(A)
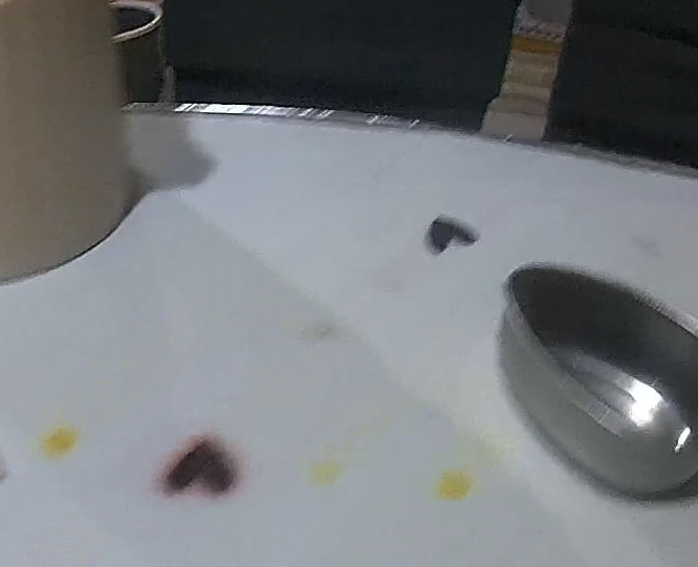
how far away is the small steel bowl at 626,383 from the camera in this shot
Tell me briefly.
About 34.2 cm from the camera.
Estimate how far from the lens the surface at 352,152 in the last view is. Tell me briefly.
Depth: 46.7 cm.
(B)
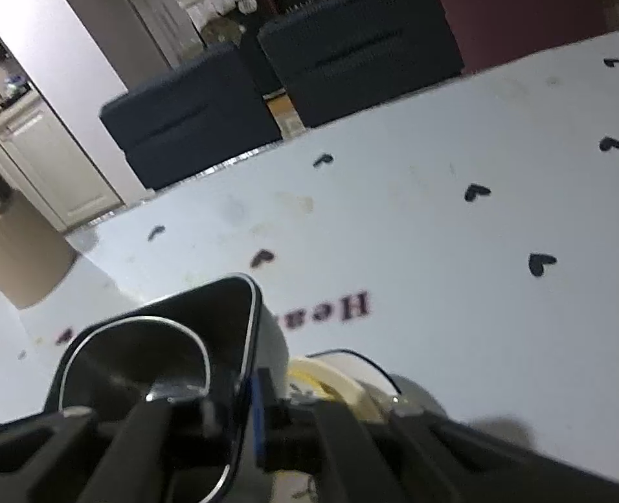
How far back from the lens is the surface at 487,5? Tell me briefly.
About 153.6 cm.
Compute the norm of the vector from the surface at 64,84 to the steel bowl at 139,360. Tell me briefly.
About 229.4 cm, straight-line.
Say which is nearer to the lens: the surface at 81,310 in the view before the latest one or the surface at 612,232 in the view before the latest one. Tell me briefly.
The closer one is the surface at 81,310 in the view before the latest one.
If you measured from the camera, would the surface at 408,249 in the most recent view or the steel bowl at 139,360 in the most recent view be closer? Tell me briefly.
The steel bowl at 139,360 in the most recent view sits closer.
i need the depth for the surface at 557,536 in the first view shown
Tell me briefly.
About 28.4 cm.
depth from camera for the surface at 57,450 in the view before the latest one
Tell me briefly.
Its depth is about 29.1 cm.
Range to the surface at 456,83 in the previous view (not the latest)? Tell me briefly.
I'd estimate 82.7 cm.
